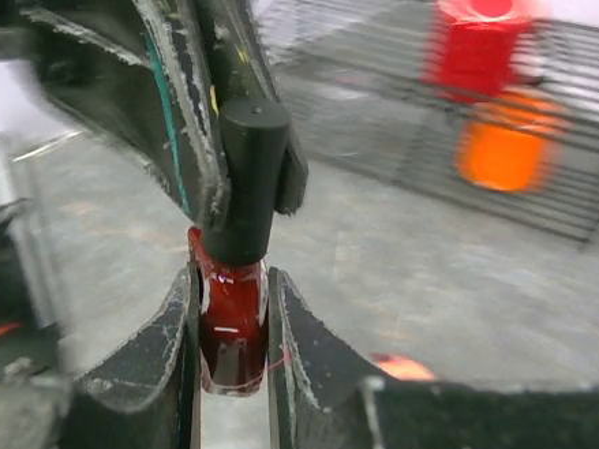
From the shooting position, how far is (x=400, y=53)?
0.829m

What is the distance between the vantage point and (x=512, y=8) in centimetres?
49.3

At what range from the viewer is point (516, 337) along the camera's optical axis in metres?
0.546

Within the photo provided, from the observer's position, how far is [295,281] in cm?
59.1

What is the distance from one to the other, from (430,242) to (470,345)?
0.412 ft

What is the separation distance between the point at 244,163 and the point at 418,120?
25.95 inches

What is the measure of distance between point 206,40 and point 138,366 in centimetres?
6.9

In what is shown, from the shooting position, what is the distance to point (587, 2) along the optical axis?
0.705 meters

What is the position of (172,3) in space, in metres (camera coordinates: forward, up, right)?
(0.106, 0.045, -0.026)

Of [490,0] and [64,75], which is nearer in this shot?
[64,75]

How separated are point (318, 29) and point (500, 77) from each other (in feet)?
1.443

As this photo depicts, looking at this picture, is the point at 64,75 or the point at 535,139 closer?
the point at 64,75

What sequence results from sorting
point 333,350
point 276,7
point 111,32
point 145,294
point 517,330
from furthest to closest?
point 276,7, point 145,294, point 517,330, point 111,32, point 333,350

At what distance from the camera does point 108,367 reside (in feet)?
0.263

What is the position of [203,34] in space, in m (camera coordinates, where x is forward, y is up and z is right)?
(0.112, 0.041, -0.021)

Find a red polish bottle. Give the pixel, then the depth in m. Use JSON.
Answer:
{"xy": [232, 351], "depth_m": 0.123}

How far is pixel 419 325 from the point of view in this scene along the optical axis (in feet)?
1.828

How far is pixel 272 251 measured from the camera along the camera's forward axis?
0.617 m
